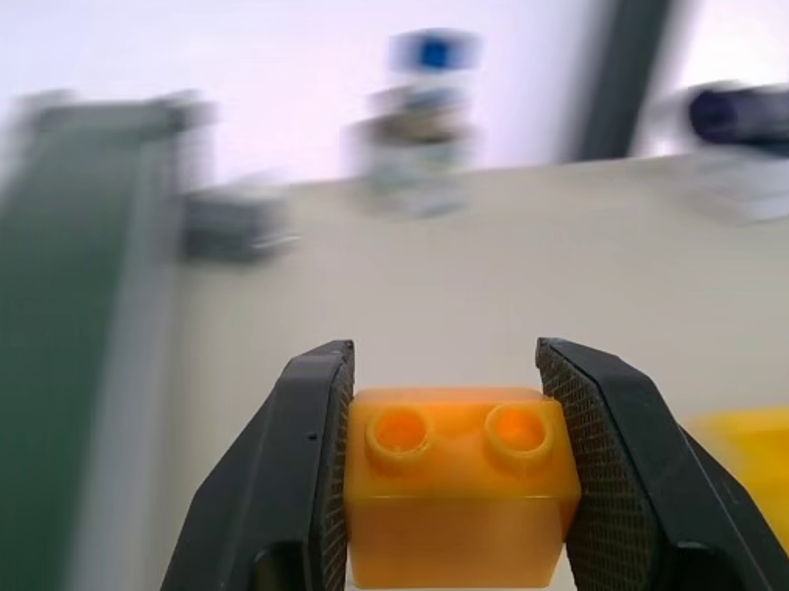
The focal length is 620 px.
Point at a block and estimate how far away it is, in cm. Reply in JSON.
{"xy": [456, 481], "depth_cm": 7.9}
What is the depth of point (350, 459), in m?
0.081
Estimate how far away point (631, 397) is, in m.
0.076
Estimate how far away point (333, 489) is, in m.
0.070
